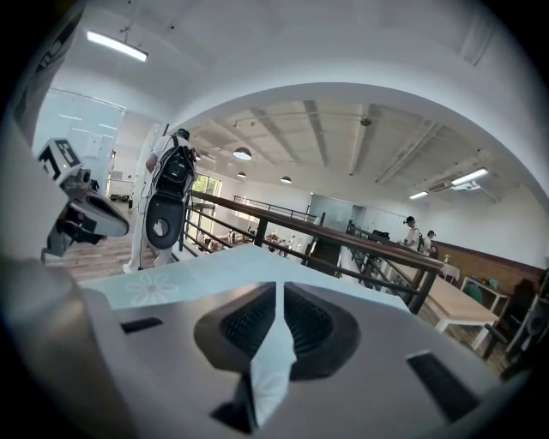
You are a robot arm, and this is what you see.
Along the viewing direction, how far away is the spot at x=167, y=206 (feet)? 2.9
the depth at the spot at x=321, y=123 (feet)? 10.6
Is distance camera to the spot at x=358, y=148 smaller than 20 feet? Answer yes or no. Yes.
